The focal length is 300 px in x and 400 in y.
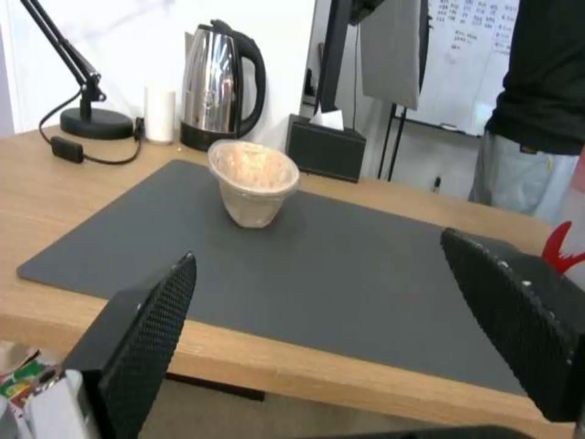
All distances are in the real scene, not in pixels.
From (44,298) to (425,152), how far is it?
126.38 inches

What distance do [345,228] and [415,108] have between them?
4.843ft

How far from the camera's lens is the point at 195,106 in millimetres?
718

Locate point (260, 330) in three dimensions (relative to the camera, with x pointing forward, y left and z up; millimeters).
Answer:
(288, 31, -77)

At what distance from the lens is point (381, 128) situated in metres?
2.908

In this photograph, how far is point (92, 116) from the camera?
0.674 meters

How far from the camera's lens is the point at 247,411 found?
1121mm

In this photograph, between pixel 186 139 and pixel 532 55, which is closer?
pixel 186 139

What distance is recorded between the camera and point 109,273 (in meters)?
0.308

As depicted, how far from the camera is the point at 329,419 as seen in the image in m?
1.179

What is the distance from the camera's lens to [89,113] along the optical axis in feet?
2.196

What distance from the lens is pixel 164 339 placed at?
3.68 inches

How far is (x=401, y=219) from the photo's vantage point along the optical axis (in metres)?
0.648

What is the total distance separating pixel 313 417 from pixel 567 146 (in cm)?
115.5

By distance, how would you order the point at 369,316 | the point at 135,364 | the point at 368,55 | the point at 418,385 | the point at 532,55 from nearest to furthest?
the point at 135,364 < the point at 418,385 < the point at 369,316 < the point at 532,55 < the point at 368,55

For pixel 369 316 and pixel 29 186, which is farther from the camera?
pixel 29 186

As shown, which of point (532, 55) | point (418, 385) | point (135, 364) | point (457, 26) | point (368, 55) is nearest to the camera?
point (135, 364)

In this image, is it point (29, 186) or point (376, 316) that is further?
point (29, 186)

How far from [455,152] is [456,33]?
0.867m

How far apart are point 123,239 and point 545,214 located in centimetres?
133.1

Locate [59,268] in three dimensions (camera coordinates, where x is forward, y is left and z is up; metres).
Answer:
(0.297, 0.234, -0.033)

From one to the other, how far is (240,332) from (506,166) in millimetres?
1209

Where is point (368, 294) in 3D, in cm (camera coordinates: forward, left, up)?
(38.2, -9.7, -6.7)
